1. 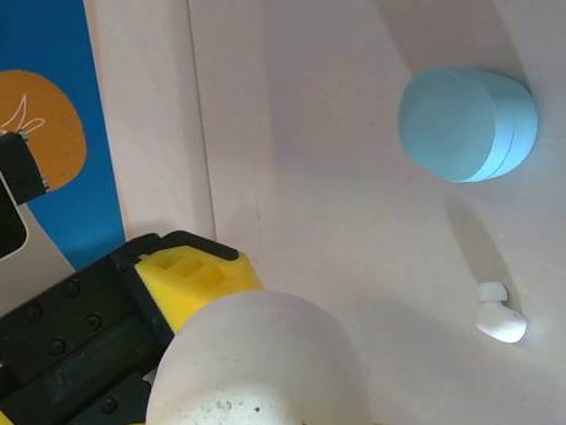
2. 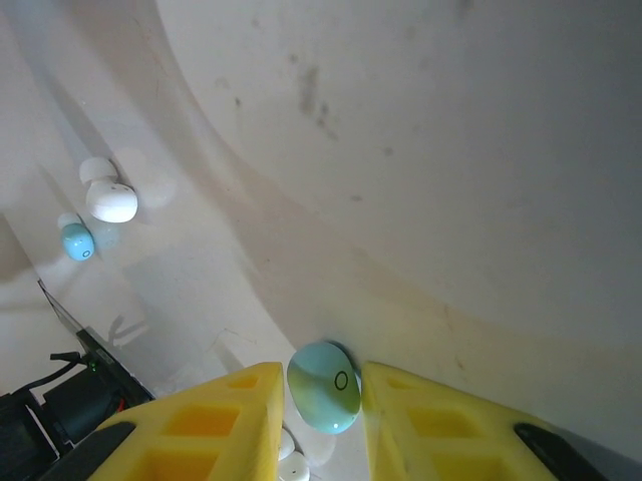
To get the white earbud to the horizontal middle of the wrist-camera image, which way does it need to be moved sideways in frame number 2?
Right
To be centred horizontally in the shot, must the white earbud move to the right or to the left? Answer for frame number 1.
Left
